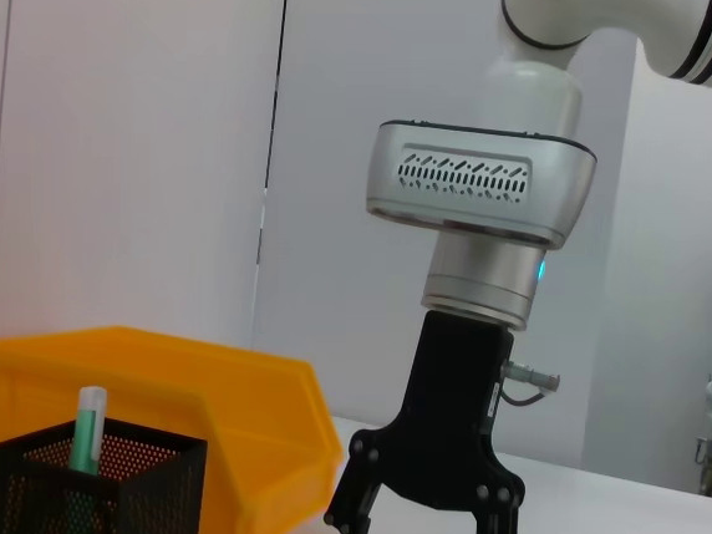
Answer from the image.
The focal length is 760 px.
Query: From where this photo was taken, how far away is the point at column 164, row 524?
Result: 34.3 centimeters.
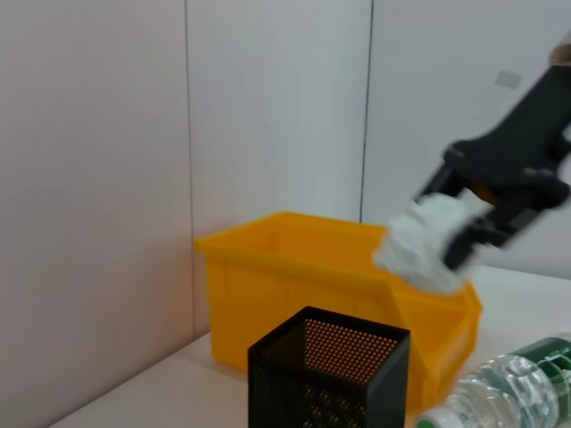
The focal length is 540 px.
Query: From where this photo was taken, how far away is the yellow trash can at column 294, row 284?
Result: 42.4 centimeters.
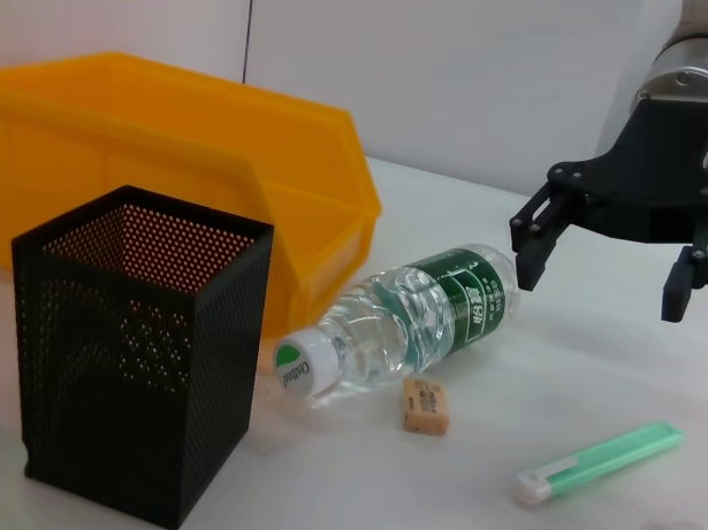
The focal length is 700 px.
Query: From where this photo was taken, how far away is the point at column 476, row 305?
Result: 41.3 centimeters.
